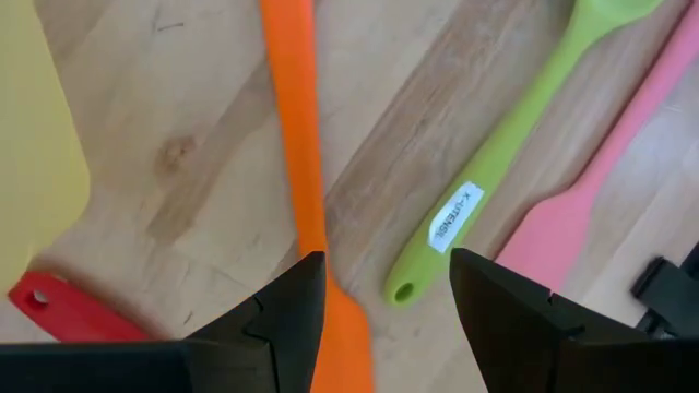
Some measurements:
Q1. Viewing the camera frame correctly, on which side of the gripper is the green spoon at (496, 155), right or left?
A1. right

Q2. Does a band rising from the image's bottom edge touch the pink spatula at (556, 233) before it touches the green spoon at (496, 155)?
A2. yes

